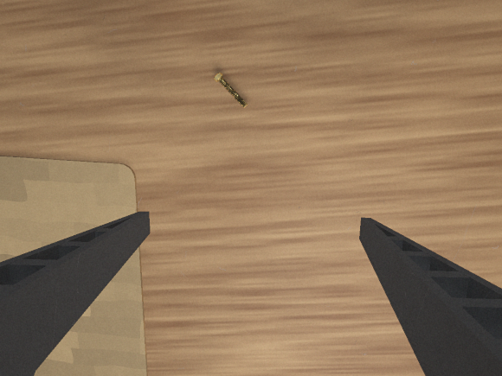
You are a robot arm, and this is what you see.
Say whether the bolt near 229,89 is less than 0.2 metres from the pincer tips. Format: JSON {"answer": true}
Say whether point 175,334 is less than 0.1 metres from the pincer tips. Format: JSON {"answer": false}
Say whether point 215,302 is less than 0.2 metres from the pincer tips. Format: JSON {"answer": true}
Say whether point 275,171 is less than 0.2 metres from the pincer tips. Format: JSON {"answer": true}
